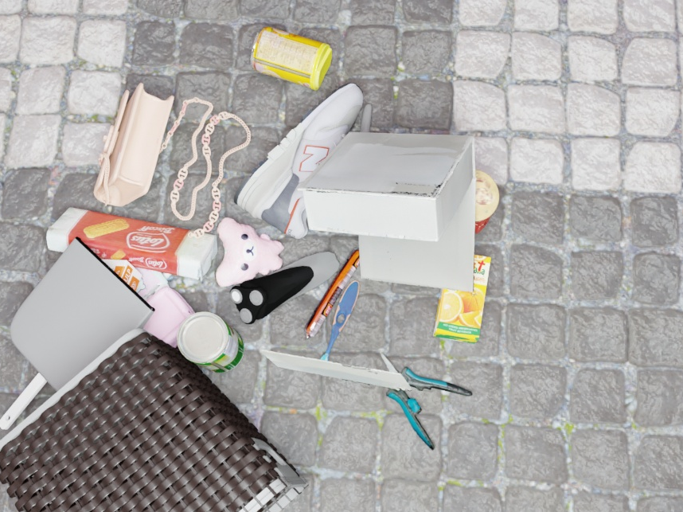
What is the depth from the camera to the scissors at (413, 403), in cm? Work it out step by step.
Edges: (381, 354), (433, 449)
Actual size across the line of sight ≈ 14.6 cm
Size in pixels = √((433 - 381)² + (449 - 354)²) = 108 px
Focal length ≈ 730 px
Depth = focal length × actual size / size in pixels = 730 × 14.6 / 108 = 98.7 cm
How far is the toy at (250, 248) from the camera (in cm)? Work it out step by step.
Edges: (229, 217), (229, 286)
Actual size across the line of sight ≈ 9.7 cm
Size in pixels = 286 - 217 = 69 px
Depth = focal length × actual size / size in pixels = 730 × 9.7 / 69 = 102.6 cm
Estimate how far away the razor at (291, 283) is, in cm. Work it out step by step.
Edges: (236, 308), (336, 258)
Actual size across the line of sight ≈ 15.5 cm
Size in pixels = √((336 - 236)² + (308 - 258)²) = 112 px
Depth = focal length × actual size / size in pixels = 730 × 15.5 / 112 = 101.0 cm
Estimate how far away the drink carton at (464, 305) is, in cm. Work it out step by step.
Edges: (475, 255), (461, 341)
Actual size across the line of sight ≈ 12.1 cm
Size in pixels = √((475 - 461)² + (341 - 255)²) = 87 px
Depth = focal length × actual size / size in pixels = 730 × 12.1 / 87 = 101.5 cm
